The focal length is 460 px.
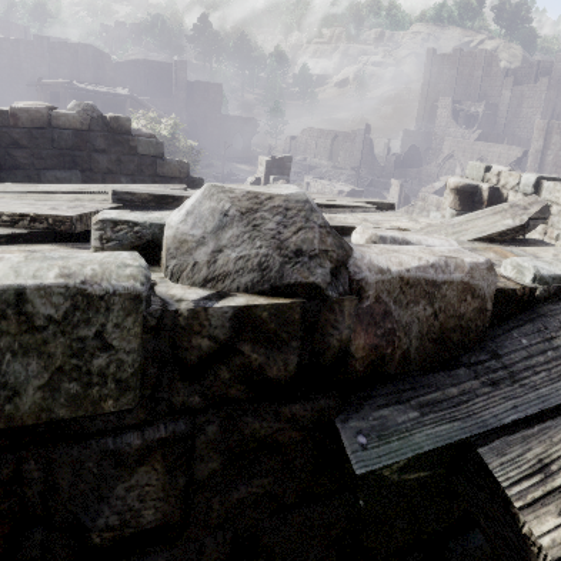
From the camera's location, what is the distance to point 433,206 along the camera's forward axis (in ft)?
78.1

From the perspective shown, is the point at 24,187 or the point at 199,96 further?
the point at 199,96

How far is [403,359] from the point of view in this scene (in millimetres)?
1559

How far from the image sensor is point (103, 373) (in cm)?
122

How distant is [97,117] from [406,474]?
1033 cm

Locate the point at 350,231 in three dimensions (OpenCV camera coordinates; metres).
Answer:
(0.78, -0.54, 4.90)

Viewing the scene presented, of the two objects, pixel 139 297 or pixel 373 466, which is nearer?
pixel 139 297

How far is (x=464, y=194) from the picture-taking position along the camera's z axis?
8540 mm

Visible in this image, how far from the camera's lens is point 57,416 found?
1208mm

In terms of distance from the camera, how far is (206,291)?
4.57ft

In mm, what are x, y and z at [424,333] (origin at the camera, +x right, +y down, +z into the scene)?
(507, 179, 1562)

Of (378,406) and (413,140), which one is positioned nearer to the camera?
(378,406)

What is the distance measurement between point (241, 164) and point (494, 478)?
67819 mm

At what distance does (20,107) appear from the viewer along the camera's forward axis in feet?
30.9

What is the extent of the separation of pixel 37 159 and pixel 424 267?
10270 millimetres

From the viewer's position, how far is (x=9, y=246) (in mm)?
3802

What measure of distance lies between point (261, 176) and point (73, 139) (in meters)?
12.2

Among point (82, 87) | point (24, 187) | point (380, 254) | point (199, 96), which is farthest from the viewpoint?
point (199, 96)

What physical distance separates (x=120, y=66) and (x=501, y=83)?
53.4 metres

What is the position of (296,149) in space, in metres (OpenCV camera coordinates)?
(2.57, -19.87, 67.06)

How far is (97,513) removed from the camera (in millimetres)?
1380

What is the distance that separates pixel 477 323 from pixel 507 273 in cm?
39

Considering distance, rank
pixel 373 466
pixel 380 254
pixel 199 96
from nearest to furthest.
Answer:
pixel 373 466
pixel 380 254
pixel 199 96
